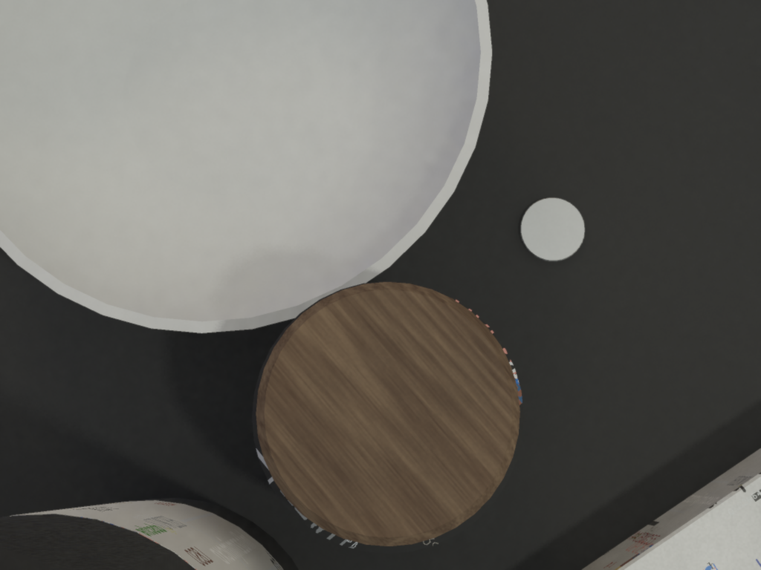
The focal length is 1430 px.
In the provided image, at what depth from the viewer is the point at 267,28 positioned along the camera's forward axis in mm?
428

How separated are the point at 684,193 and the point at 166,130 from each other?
0.507 ft

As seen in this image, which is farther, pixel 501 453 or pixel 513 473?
pixel 513 473

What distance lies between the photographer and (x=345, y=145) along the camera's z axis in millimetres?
422

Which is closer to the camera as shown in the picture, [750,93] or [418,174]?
[418,174]

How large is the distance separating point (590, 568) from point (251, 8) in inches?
7.52

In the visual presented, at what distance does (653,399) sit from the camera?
417mm

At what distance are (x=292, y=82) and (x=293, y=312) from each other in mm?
86

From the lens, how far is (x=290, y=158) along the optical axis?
1.387 feet

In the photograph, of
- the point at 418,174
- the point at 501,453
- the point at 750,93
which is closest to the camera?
the point at 501,453

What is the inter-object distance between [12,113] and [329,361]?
0.466 ft

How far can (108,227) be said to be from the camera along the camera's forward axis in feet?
1.342

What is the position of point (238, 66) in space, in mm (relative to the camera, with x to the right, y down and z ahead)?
(-42, -65, 426)

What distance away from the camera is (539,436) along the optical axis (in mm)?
416

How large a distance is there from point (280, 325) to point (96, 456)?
2.58 inches

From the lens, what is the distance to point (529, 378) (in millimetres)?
418

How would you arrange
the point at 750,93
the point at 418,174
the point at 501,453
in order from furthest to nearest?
the point at 750,93 > the point at 418,174 > the point at 501,453

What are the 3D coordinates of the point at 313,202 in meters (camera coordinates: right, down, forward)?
(-0.019, -0.024, 0.418)

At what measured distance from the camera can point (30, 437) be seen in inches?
16.40

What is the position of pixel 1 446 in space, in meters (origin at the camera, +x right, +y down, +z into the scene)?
(-0.110, 0.047, 0.416)

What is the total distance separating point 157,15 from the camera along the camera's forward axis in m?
0.428

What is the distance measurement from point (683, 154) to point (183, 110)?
0.489 feet

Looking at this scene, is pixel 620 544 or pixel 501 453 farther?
pixel 620 544
